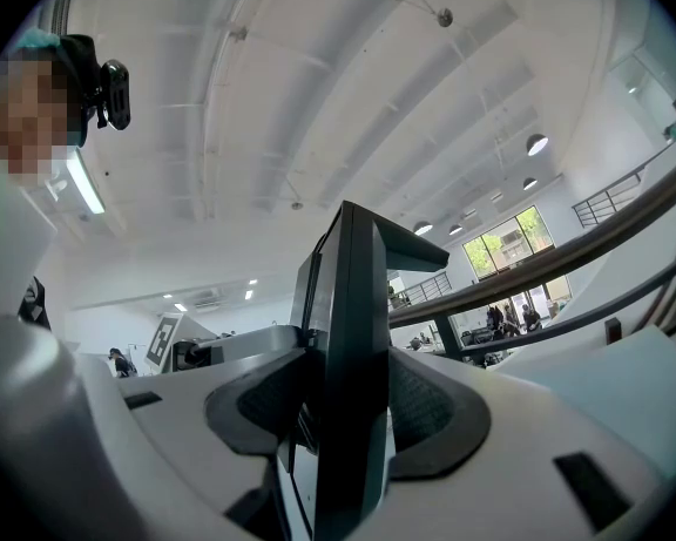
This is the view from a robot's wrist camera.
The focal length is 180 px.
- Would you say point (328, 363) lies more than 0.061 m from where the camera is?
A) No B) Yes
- B
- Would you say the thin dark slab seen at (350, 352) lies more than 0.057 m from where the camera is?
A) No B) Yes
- B
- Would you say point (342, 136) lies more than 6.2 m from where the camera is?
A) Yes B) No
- B
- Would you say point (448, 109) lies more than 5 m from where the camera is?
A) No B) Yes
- A
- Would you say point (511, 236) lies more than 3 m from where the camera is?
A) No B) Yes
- B
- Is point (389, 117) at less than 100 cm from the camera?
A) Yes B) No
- B
